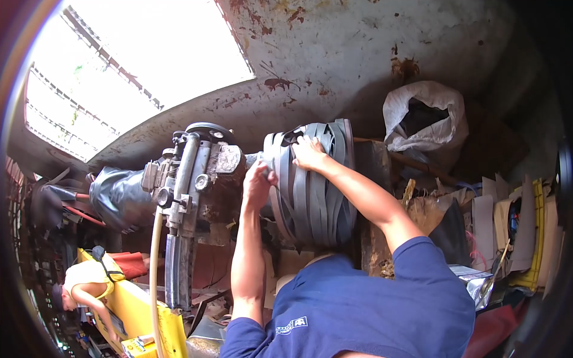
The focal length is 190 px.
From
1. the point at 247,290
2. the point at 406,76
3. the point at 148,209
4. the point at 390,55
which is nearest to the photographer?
the point at 247,290

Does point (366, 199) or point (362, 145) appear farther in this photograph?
point (362, 145)

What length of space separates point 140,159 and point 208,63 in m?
1.207

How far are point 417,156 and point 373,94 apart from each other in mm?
440

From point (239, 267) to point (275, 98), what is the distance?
2.658ft

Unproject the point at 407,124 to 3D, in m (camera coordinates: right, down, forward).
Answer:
(0.536, -0.249, 0.671)

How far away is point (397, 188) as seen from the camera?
97.5 cm

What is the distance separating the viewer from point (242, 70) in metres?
0.758

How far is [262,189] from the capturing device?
45.2cm

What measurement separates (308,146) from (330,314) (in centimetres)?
41.5

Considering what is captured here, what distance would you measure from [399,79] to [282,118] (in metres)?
0.725

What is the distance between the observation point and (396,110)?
0.636m

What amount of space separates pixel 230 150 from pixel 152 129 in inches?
37.08

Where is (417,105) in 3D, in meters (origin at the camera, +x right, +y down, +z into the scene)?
(0.589, -0.336, 0.629)

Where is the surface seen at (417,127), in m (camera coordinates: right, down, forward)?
(0.588, -0.238, 0.656)

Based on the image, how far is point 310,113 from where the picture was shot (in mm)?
1040

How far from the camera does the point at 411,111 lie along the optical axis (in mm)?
654

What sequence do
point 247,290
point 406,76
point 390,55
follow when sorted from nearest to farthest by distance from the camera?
point 247,290 → point 390,55 → point 406,76

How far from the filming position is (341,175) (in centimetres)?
40.5

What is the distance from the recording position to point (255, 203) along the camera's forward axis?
43.5 centimetres

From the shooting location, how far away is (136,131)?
39.86 inches

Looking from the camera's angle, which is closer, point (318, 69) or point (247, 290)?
point (247, 290)
